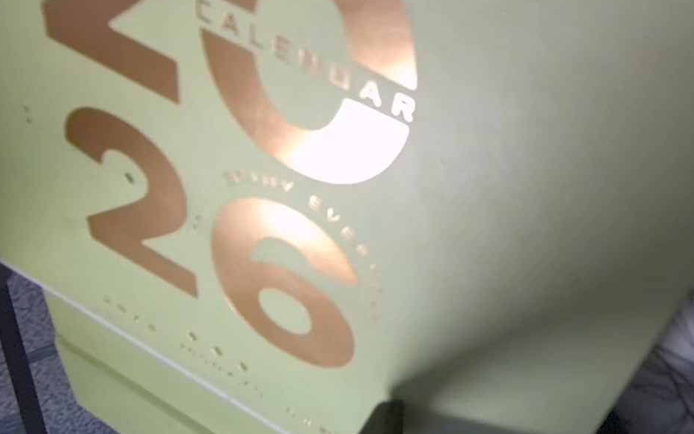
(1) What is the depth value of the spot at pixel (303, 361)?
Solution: Depth: 11.1 cm.
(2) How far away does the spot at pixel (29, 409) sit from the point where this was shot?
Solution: Its depth is about 56.6 cm.
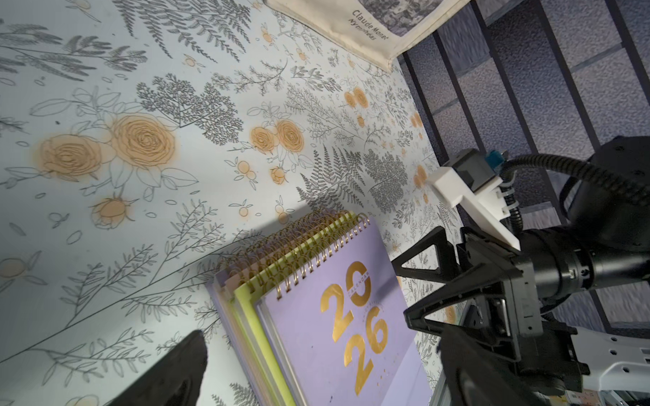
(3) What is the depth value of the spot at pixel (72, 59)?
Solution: Depth: 16.2 cm.
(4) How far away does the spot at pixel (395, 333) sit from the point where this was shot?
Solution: Its depth is about 24.1 cm.
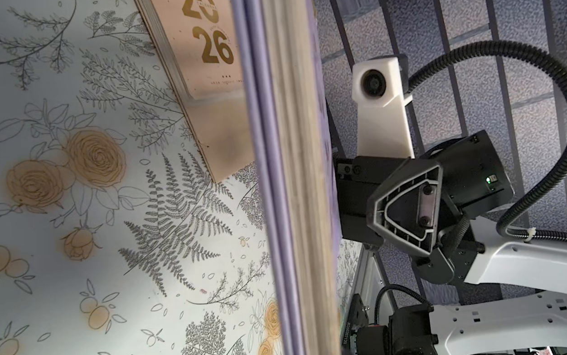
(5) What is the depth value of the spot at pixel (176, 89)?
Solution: Depth: 31.5 cm.
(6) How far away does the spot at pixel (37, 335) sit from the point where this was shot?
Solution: Its depth is about 17.6 cm.
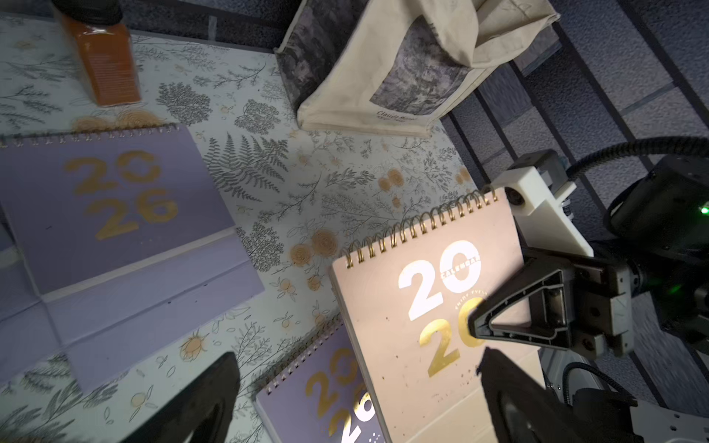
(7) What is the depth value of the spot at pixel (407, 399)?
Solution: Depth: 17.6 cm.
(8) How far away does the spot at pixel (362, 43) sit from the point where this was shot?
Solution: Its depth is about 33.0 cm.
